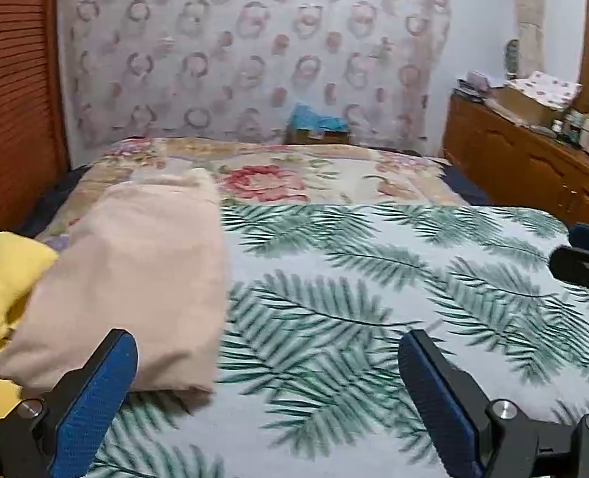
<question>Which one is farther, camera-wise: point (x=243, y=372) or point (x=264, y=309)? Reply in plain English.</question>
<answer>Between point (x=243, y=372) and point (x=264, y=309), the greater distance from the camera belongs to point (x=264, y=309).</answer>
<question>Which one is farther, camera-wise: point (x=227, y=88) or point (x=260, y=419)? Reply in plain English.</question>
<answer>Between point (x=227, y=88) and point (x=260, y=419), the greater distance from the camera belongs to point (x=227, y=88).</answer>
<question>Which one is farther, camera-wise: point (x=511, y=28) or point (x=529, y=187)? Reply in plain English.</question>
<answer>Between point (x=511, y=28) and point (x=529, y=187), the greater distance from the camera belongs to point (x=511, y=28).</answer>
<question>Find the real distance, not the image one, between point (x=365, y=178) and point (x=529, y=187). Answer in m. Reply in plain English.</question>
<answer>The actual distance between point (x=365, y=178) and point (x=529, y=187) is close to 0.89 m.</answer>
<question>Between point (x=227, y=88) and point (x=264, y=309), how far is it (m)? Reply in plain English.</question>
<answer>From point (x=264, y=309) to point (x=227, y=88) it is 1.82 m.</answer>
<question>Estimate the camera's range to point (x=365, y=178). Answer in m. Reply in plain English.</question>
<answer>From the lens, point (x=365, y=178) is about 1.25 m away.</answer>
